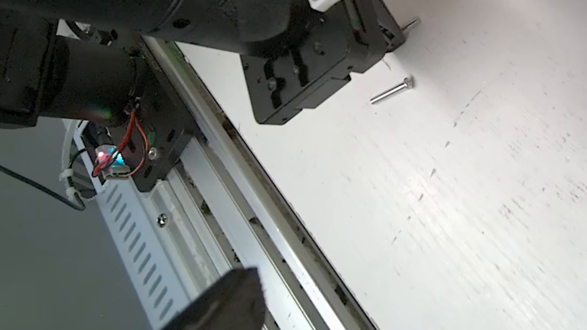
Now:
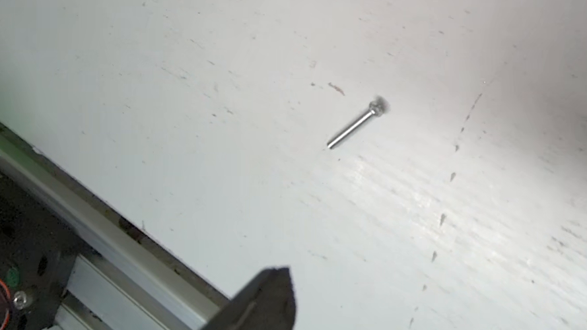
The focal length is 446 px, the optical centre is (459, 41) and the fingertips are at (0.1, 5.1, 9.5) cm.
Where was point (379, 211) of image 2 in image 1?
[393, 156]
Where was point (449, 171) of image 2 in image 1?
[445, 140]
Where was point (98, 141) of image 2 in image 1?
[227, 63]
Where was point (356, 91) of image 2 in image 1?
[398, 68]
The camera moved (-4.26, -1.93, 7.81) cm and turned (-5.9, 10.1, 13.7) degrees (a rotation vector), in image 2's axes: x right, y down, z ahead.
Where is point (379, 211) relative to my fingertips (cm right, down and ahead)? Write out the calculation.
Match in image 1: (393, 156)
Lens distortion: small
With the camera's turn undone = (393, 156) rotated by (5.9, -10.1, -13.7) degrees = (338, 134)
Disparity in y = 134 - 211 = -77 px
Pixels from centre = 134 - 41 = 93 px
Depth = (focal length * move down - pixels from centre * move ahead) / disparity = (446 * (-1.93) - 93 * 7.81) / (-77) = (-860.78 - 726.33) / (-77) = -1587.11 / (-77) = 20.6 cm
Right of the camera ~ -3.7 cm
Down from the camera ~ 7.3 cm
From the fingertips = (right, down, depth) - fingertips = (-3.7, 7.3, 20.6) - (0.1, 5.1, 9.5) = (-3.8, 2.2, 11.1) cm
Would the fingertips close on that exact spot? no
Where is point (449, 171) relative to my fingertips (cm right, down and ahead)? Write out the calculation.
Match in image 1: (445, 140)
Lens distortion: small
With the camera's turn undone = (445, 140) rotated by (5.9, -10.1, -13.7) degrees = (385, 104)
Disparity in y = 104 - 171 = -67 px
Pixels from centre = 104 - 41 = 63 px
Depth = (focal length * move down - pixels from centre * move ahead) / disparity = (446 * (-1.93) - 63 * 7.81) / (-67) = (-860.78 - 492.03) / (-67) = -1352.81 / (-67) = 20.2 cm
Right of the camera ~ -0.5 cm
Down from the camera ~ 5.5 cm
From the fingertips = (right, down, depth) - fingertips = (-0.5, 5.5, 20.2) - (0.1, 5.1, 9.5) = (-0.6, 0.4, 10.7) cm
Would the fingertips close on that exact spot? no
